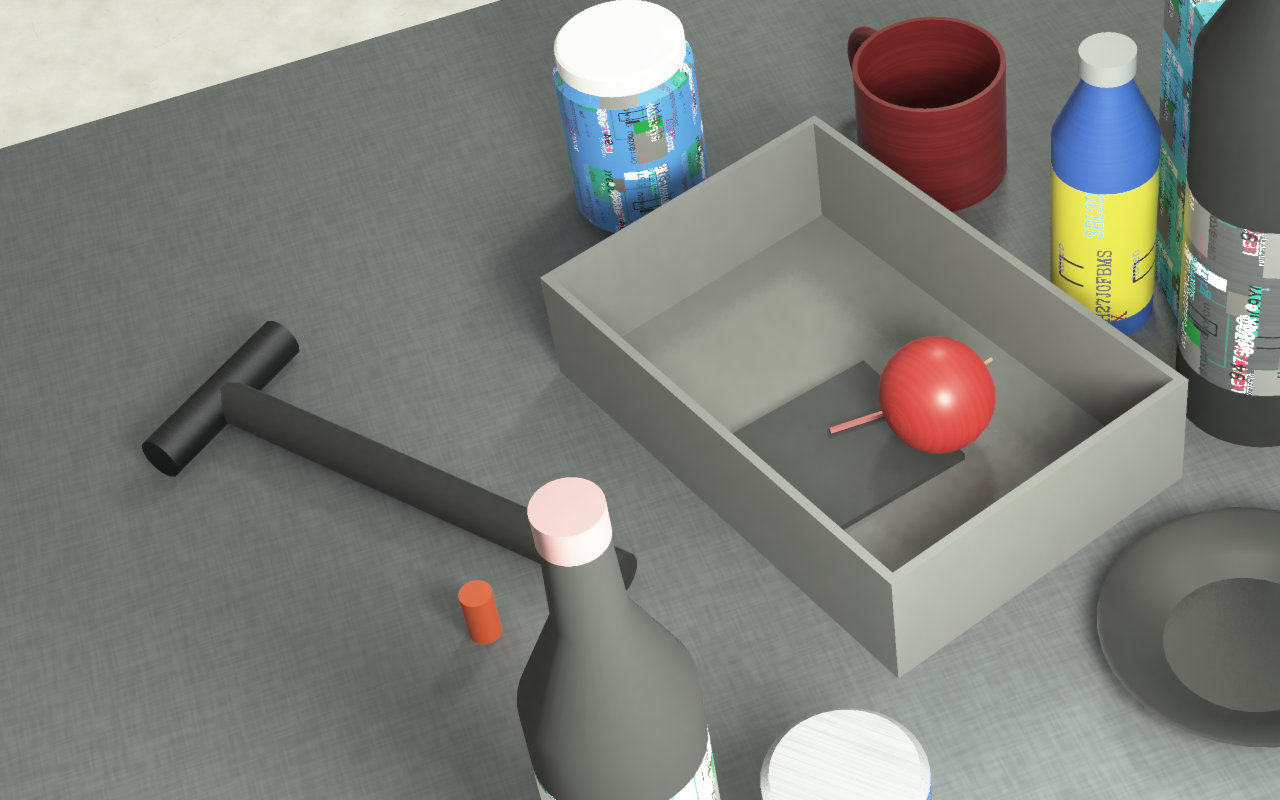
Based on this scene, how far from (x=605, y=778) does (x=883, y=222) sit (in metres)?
0.52

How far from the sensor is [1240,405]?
1231 mm

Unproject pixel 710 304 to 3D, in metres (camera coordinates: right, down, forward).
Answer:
(0.042, -0.057, 1.376)

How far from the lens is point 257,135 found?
154.7 centimetres

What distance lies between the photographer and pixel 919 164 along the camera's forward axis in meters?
1.38

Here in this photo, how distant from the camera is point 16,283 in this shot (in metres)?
1.47

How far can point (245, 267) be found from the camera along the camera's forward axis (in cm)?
145.6

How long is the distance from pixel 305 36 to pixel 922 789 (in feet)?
6.24

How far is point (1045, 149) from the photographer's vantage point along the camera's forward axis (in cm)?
143.9

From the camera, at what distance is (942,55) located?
1.43m

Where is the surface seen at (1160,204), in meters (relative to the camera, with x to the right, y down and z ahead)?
(0.292, -0.110, 1.305)

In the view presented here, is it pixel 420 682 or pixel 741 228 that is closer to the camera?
pixel 420 682

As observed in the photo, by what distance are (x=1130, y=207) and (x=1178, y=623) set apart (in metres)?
0.23

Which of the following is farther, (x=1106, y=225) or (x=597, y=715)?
(x=1106, y=225)

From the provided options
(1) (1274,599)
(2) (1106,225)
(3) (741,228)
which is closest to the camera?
(1) (1274,599)

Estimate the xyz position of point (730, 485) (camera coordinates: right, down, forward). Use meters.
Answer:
(0.048, 0.045, 1.227)

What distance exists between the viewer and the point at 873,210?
1361 mm

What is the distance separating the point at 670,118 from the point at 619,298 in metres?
0.11

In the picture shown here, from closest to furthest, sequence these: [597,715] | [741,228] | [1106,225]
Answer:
[597,715] → [1106,225] → [741,228]

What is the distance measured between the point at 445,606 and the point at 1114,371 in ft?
1.24

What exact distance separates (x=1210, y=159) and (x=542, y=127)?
516mm

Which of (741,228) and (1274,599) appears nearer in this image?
(1274,599)

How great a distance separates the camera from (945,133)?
1.36m
